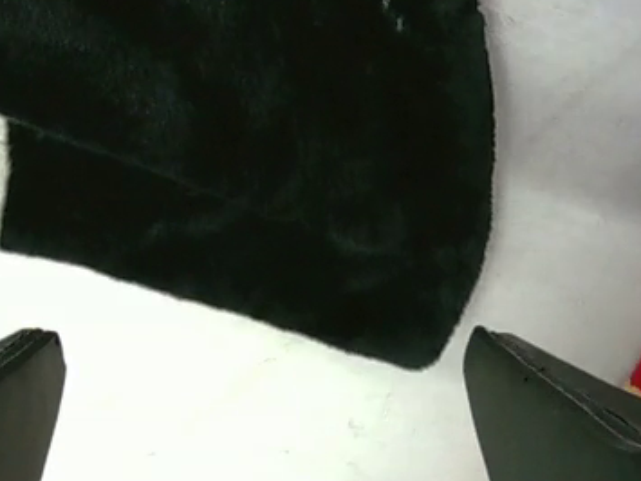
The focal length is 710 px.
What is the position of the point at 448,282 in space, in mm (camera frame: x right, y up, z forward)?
(36, -12, 204)

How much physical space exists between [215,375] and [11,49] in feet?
0.41

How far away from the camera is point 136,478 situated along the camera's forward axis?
28.4 cm

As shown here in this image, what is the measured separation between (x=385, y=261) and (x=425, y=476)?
0.10 metres

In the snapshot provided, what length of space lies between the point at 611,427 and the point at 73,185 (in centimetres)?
16.3

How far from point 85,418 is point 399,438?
0.12 m

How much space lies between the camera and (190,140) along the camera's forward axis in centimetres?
18.5

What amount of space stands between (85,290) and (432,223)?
0.377ft

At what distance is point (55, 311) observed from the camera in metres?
0.24

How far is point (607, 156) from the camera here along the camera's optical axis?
17.9 centimetres

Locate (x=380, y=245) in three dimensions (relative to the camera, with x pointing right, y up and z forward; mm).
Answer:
(16, -1, 199)

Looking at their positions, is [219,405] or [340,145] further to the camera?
[219,405]

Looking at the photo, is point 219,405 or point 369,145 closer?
point 369,145

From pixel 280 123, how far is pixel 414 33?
0.04 meters

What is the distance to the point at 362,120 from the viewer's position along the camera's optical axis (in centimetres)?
18.0

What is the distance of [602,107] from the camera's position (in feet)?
0.56

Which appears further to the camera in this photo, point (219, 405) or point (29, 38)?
point (219, 405)

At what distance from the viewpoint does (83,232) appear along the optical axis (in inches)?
8.46

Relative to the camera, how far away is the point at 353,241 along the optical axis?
20.0 cm

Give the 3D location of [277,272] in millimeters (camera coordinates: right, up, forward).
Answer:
(-13, -9, 212)

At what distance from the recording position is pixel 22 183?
0.21 meters
